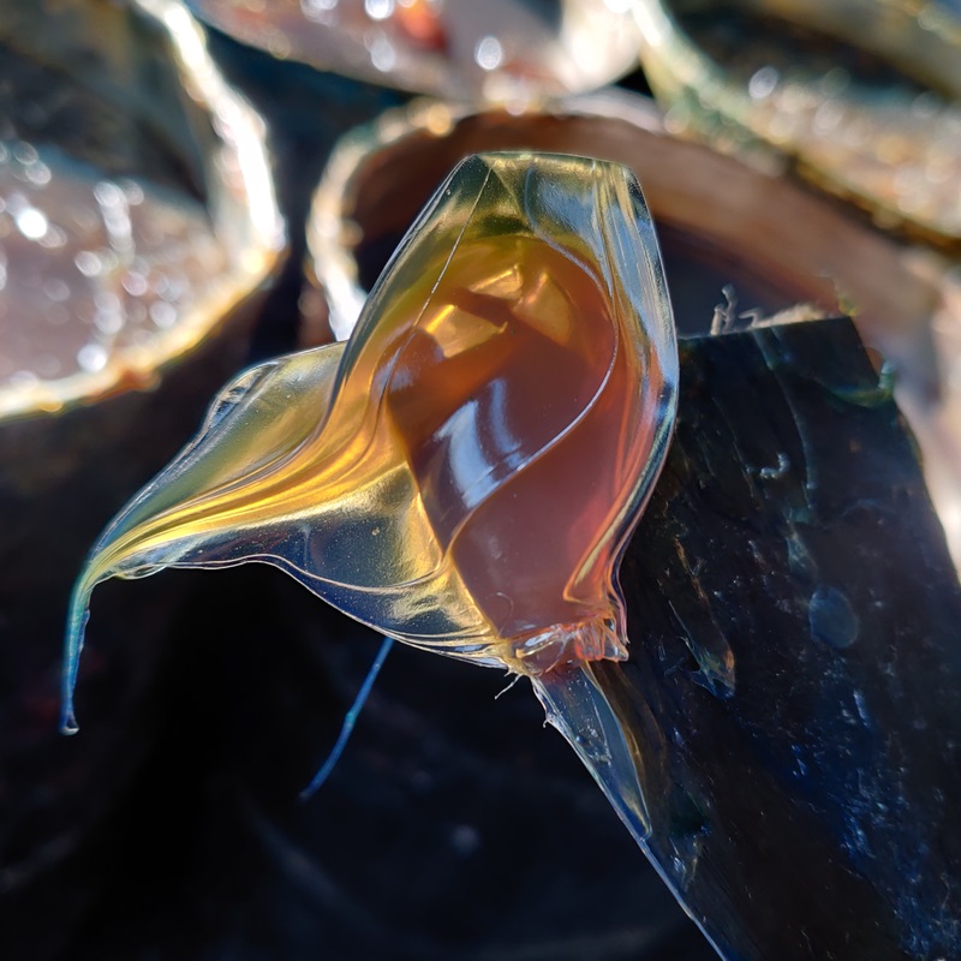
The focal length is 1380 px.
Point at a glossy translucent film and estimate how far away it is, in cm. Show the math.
Position in the image: (449, 433)
Endpoints: (70, 726), (656, 264)
Size in the image = sqrt((656 - 70)**2 + (726 - 264)**2) = 746 px
Actual size ~ 6.0 cm
Distance from the camera = focal length * actual size / size in the image = 1380 * 6.0 / 746 = 11.1 cm
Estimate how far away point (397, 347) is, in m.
0.11
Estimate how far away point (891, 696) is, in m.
0.13
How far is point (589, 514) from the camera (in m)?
0.11
